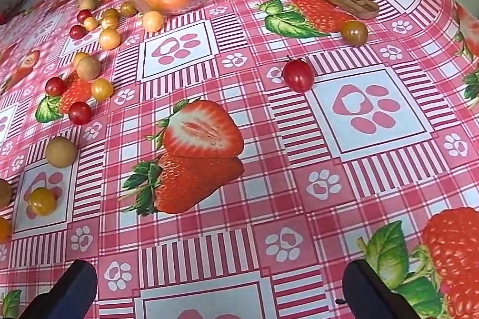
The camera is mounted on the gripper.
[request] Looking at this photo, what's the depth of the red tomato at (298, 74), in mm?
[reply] about 178 millimeters
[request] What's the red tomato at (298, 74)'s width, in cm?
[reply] about 2.3 centimeters
